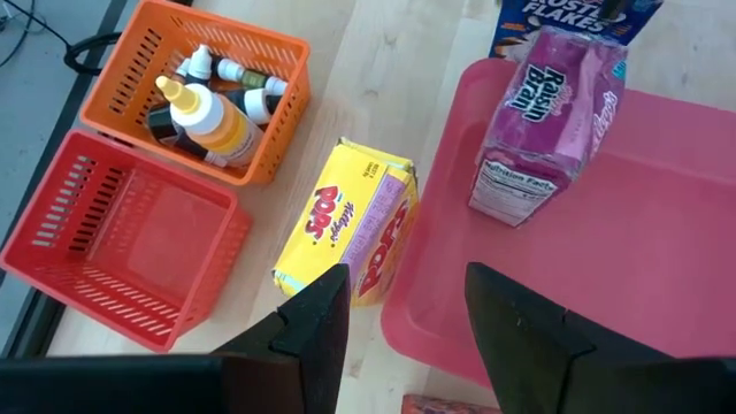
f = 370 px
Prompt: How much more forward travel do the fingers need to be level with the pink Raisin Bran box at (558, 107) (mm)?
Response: 72mm

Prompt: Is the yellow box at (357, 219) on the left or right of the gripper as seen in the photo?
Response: left

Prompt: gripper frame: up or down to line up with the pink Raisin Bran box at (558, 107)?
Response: up

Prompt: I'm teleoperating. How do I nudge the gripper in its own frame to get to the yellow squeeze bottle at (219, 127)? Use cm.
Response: 10.4cm left, 2.6cm up, 13.5cm forward

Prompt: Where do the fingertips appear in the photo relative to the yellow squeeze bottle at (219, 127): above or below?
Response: below

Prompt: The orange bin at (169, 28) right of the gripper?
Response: no

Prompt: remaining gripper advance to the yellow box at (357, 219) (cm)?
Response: 5.2cm

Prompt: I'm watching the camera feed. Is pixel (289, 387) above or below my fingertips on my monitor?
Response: below

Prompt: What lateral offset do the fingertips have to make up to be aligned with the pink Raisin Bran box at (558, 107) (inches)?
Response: 2.8in right

